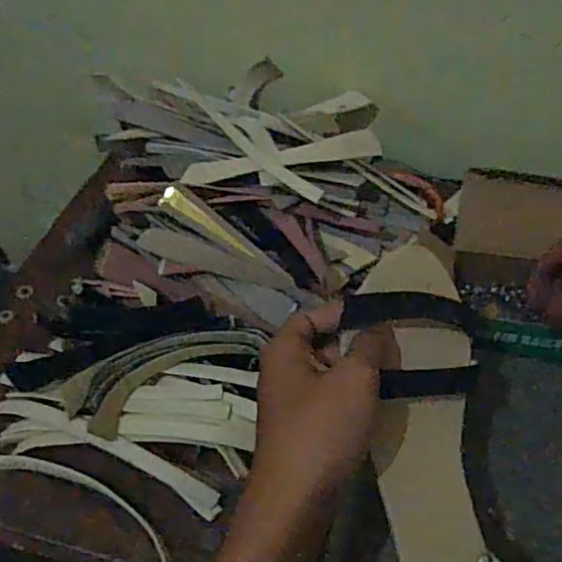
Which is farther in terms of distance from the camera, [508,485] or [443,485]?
[508,485]

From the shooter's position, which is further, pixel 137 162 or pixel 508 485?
pixel 137 162

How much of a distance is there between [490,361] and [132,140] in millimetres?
377

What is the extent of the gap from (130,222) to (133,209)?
13 mm

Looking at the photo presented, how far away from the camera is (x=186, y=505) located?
433 mm

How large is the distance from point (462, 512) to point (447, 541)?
0.019 m

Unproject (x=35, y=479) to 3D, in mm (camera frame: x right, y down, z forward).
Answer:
(-178, 145, 462)

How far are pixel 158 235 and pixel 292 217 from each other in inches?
4.59

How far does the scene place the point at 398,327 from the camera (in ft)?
1.208

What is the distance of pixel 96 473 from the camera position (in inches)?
17.85

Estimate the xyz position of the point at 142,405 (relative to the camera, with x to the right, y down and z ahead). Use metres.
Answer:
(-0.103, 0.093, 0.469)

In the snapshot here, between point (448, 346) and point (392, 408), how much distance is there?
0.053 metres

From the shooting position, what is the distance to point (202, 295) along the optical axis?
0.519 m

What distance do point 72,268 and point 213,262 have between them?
0.145m

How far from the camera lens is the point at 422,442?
35.2 cm

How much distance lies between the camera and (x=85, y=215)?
24.59 inches

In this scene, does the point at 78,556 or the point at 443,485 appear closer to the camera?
the point at 443,485

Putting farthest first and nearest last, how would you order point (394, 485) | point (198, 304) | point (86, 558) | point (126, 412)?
1. point (198, 304)
2. point (126, 412)
3. point (86, 558)
4. point (394, 485)

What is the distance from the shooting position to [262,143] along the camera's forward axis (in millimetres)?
557

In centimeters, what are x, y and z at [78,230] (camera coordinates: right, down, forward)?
(-18.9, -4.6, 61.2)

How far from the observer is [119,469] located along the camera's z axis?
447mm

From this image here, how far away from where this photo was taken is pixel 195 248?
540mm

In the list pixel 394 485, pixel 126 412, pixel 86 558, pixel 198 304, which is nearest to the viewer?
pixel 394 485
